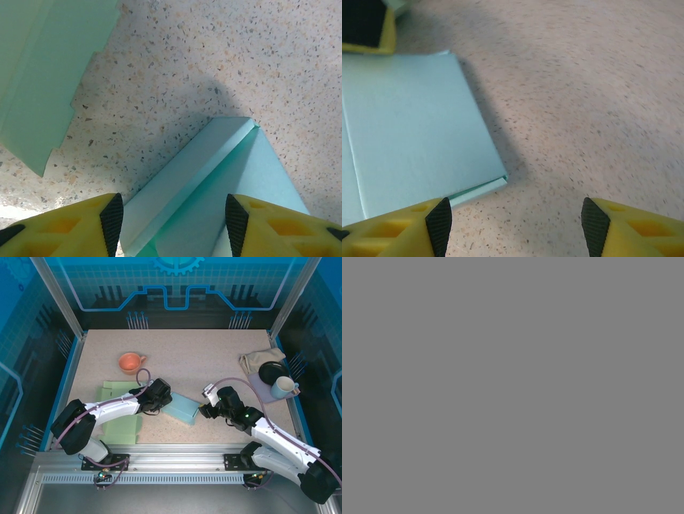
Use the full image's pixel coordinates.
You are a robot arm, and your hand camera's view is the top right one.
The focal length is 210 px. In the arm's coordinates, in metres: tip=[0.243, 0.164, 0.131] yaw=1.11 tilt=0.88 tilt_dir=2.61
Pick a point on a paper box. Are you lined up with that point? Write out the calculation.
Paper box: at (406, 134)
Where the gripper would land if lowered straight down: (505, 216)
Error right in the picture ≈ -0.086 m
Error up in the picture ≈ 0.062 m
Picture right, in the arm's axes = (cos(yaw), sin(yaw)) = (cos(1.11), sin(1.11)) = (0.445, 0.896)
Picture up, in the arm's axes = (-sin(yaw), cos(yaw)) = (-0.896, 0.445)
Move = error right × picture right + error up × picture up = -0.086 × (0.445, 0.896) + 0.062 × (-0.896, 0.445) = (-0.094, -0.049) m
Goal = tip + move = (0.243, 0.164) + (-0.094, -0.049) = (0.149, 0.115) m
Length of the move = √((-0.094)² + (-0.049)²) = 0.106 m
Lined up (within 0.02 m)? 0.106 ≥ 0.02, so no
